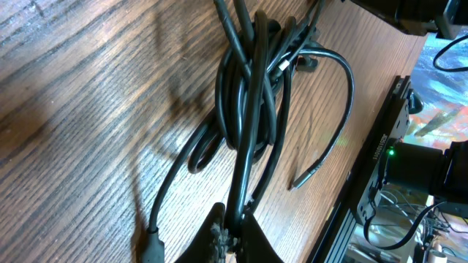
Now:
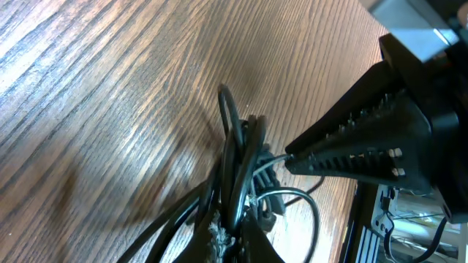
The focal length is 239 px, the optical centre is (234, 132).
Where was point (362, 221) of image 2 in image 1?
[348, 205]
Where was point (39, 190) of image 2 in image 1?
[87, 66]
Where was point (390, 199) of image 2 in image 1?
[378, 189]
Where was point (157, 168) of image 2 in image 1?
[198, 88]
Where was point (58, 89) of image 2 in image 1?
out of view
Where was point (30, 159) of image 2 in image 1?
[85, 29]
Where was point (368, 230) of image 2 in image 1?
[351, 213]
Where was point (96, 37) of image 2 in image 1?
out of view
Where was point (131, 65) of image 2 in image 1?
out of view
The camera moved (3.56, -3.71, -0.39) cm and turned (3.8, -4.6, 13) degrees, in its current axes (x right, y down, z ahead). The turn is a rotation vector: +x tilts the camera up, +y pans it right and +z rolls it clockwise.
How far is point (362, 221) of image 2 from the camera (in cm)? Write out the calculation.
Match in image 1: (348, 205)
Lens distortion: small
Corrected for the turn = (348, 205) rotated by (-3.8, 4.6, -13) degrees = (392, 195)
Parallax in x = 392 - 362 = 30 px
Pixels from centre = 392 - 234 = 158 px
Depth = (focal length · move right - pixels from centre · move ahead) / parallax = (239 · 3.56 - 158 · (-0.39)) / 30 = (850.84 - (-61.62)) / 30 = 912.46 / 30 = 30.4 cm
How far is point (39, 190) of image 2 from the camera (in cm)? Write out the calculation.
Match in image 1: (87, 66)
Lens distortion: small
Corrected for the turn = (87, 66) rotated by (-3.8, 4.6, -13) degrees = (105, 116)
Parallax in y = 116 - 190 = -74 px
Pixels from centre = 116 - 132 = -16 px
Depth = (focal length · move down - pixels from centre · move ahead) / parallax = (239 · (-3.71) - (-16) · (-0.39)) / (-74) = (-886.69 - 6.24) / (-74) = -892.93 / (-74) = 12.1 cm
